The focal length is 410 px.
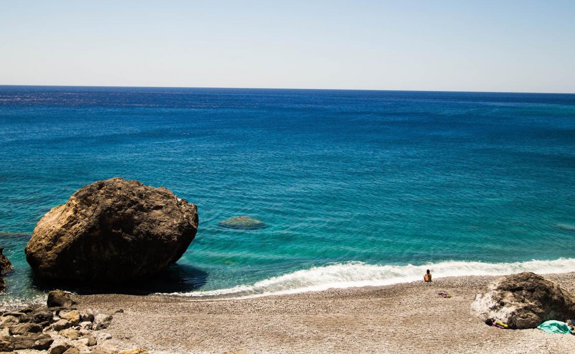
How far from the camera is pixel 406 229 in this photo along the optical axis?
35.3 meters

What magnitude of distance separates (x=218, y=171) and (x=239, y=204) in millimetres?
14735

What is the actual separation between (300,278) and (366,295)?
179 inches

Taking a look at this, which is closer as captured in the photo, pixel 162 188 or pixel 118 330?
pixel 118 330

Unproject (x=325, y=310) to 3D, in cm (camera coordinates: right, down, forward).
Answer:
(209, 729, 2270)

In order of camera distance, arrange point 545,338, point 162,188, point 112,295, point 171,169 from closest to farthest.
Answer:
point 545,338
point 112,295
point 162,188
point 171,169

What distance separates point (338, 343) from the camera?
743 inches

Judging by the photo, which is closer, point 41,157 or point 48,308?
point 48,308

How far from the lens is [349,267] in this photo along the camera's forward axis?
1135 inches

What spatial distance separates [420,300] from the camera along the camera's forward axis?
24.1 m

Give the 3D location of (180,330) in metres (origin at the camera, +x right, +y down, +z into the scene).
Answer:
(-5.08, 7.26, 19.83)

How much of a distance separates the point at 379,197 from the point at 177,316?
27.6m

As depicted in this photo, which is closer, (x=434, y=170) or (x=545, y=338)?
(x=545, y=338)

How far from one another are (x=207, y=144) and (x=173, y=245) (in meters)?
51.9

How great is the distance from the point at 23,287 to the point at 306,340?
1714 centimetres

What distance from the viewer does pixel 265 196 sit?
4353 centimetres

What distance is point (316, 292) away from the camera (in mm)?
25644

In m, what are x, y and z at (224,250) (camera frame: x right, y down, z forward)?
(-4.77, 5.50, 31.36)

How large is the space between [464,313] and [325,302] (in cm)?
749

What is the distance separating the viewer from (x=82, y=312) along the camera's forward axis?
820 inches

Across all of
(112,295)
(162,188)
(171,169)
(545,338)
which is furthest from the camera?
(171,169)

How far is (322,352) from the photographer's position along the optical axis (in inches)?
712

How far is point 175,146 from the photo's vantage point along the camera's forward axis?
72921 millimetres
